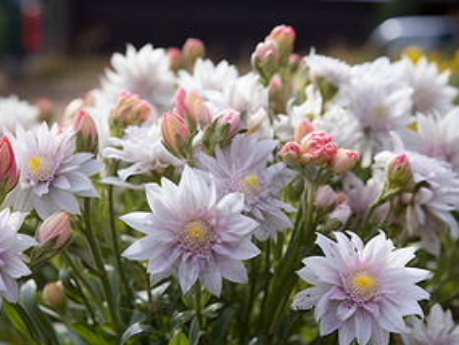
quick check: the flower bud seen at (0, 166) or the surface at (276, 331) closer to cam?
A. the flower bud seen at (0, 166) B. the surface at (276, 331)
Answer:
A
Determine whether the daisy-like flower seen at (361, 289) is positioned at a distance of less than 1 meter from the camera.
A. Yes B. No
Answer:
A
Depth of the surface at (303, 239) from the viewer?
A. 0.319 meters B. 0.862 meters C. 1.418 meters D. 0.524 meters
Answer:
D
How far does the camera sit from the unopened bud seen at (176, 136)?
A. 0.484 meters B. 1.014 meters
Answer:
A
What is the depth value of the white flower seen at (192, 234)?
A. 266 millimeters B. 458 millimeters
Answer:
B
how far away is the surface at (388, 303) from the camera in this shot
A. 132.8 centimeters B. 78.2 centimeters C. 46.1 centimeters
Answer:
C
